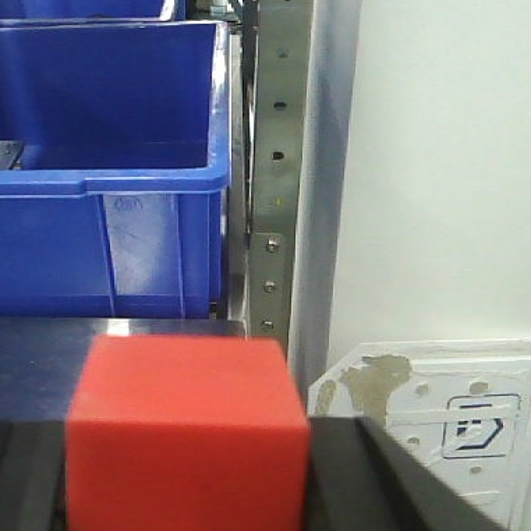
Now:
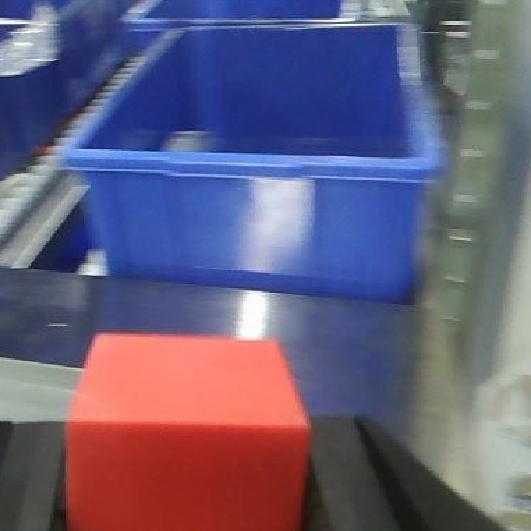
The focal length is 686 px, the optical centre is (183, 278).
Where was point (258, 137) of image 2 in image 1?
[78, 144]
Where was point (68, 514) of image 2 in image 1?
on the gripper
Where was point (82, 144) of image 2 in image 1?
out of view
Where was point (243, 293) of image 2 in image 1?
[42, 321]
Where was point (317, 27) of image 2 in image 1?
[130, 26]
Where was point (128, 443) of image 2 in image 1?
moved
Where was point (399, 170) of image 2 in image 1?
[187, 181]
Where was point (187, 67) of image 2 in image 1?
out of view
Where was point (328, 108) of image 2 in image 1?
[146, 111]
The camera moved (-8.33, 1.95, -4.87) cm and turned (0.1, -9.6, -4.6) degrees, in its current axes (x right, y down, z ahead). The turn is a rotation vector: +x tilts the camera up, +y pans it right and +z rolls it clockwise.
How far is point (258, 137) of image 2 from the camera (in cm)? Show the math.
In image 1: (78, 144)
Lens distortion: small
Corrected for the turn = (78, 144) rotated by (-0.1, 9.6, 4.6) degrees = (205, 143)
Shift in x = 205 - 258 = -53 px
Pixels from centre = 205 - 183 = 22 px
Depth = (focal length × move right - pixels from centre × move ahead) / shift = (686 × (-8.33) - 22 × (-4.87)) / (-53) = (-5714.38 - (-107.14)) / (-53) = -5607.24 / (-53) = 105.8 cm
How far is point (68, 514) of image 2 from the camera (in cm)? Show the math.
In image 1: it moves with the camera, so can't triangulate
Depth by eye ≈ 9.9 cm
